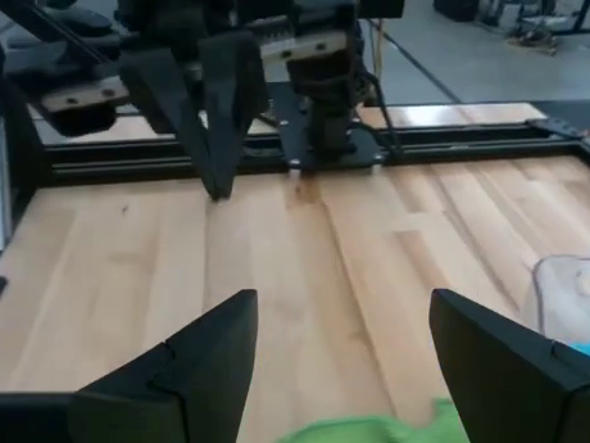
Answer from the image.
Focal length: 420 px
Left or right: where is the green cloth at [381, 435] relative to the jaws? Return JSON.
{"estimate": "right"}

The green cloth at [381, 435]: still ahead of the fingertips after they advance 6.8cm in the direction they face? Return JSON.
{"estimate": true}

